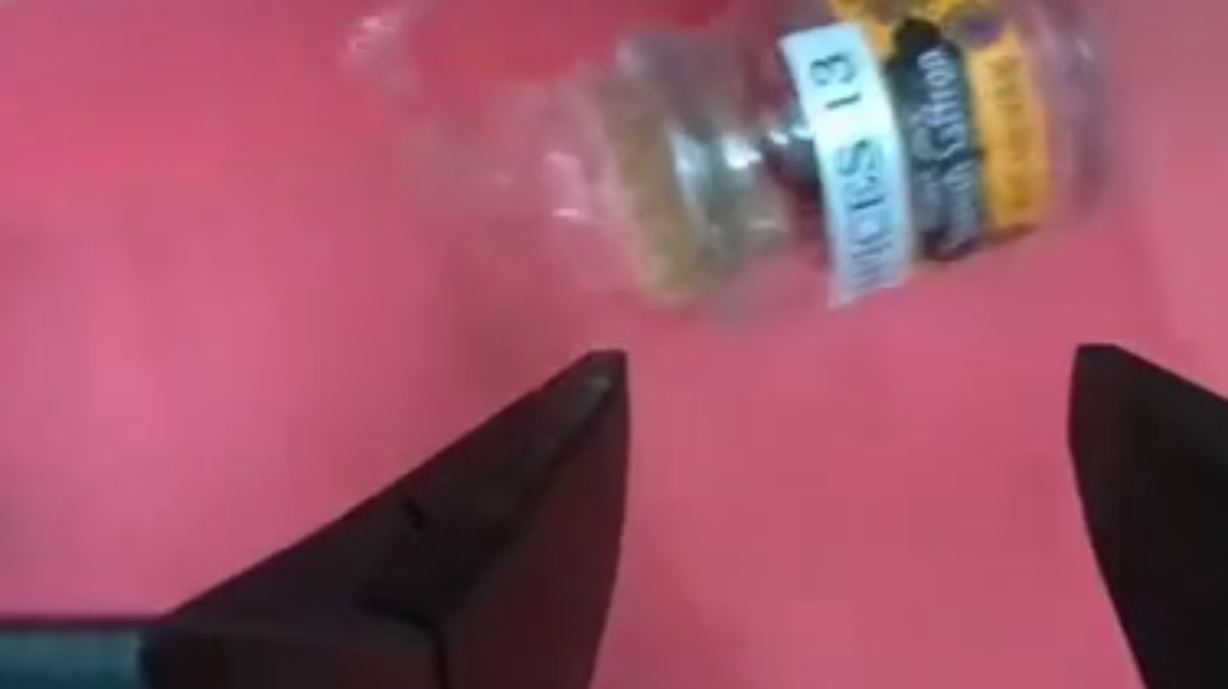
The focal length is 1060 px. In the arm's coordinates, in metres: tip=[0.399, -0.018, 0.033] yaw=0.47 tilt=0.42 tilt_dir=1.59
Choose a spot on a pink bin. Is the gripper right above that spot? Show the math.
Pink bin: at (99, 360)
Where the gripper would land: (768, 345)
Offset right in the picture ~ -0.089 m
Offset up in the picture ~ 0.000 m
Picture right, in the arm's axes = (cos(yaw), sin(yaw)) = (cos(0.47), sin(0.47)) = (0.892, 0.453)
Picture up, in the arm's axes = (-sin(yaw), cos(yaw)) = (-0.453, 0.892)
Move = offset right * picture right + offset up * picture up = -0.089 * (0.892, 0.453) + 0.000 * (-0.453, 0.892) = (-0.079, -0.040) m
Target = tip + move = (0.399, -0.018) + (-0.079, -0.040) = (0.320, -0.058) m
Length of the move = sqrt((-0.079)**2 + (-0.040)**2) = 0.089 m
Lined up (within 0.02 m)? 0.089 >= 0.02, so no
